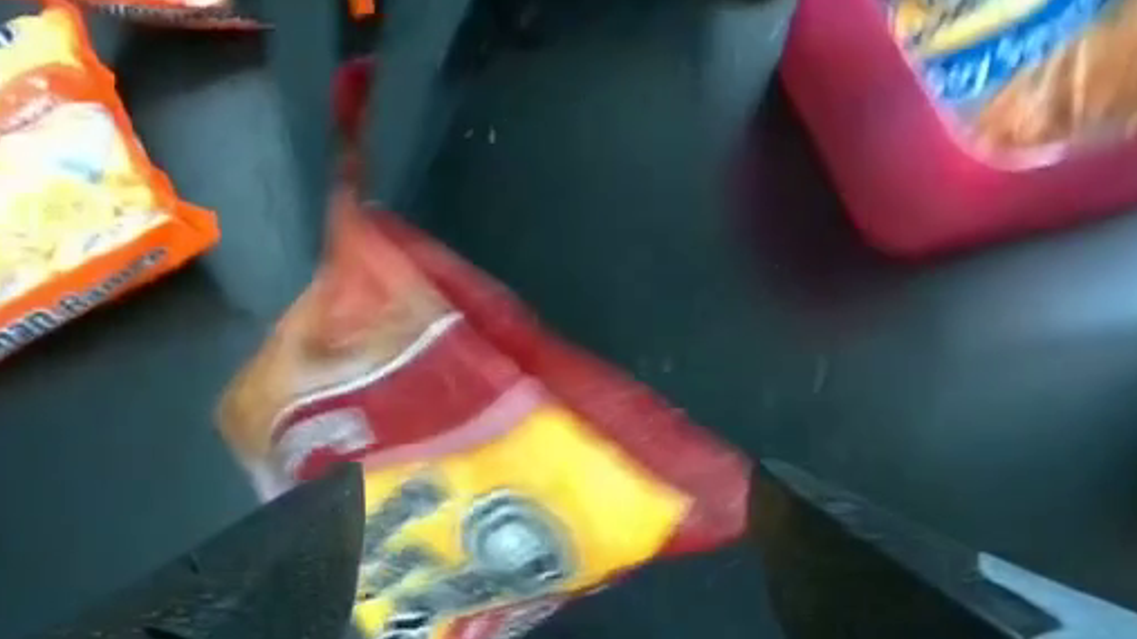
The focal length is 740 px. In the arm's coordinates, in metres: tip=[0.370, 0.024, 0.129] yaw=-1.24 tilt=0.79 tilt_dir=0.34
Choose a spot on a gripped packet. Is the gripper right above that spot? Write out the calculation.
Gripped packet: pixel (546, 480)
Spot straight below the gripper: (567, 538)
Offset right in the picture ≈ -0.004 m
Offset up in the picture ≈ 0.010 m
Picture right, in the arm's axes = (cos(yaw), sin(yaw)) = (cos(-1.24), sin(-1.24)) = (0.325, -0.946)
Picture up, in the arm's axes = (-sin(yaw), cos(yaw)) = (0.946, 0.325)
Move = offset right * picture right + offset up * picture up = -0.004 * (0.325, -0.946) + 0.010 * (0.946, 0.325) = (0.008, 0.007) m
New position = tip + move = (0.370, 0.024) + (0.008, 0.007) = (0.378, 0.031) m
Distance to move = sqrt(0.008^2 + 0.007^2) = 0.011 m
Lined up (within 0.02 m)? 0.011 < 0.02, so yes
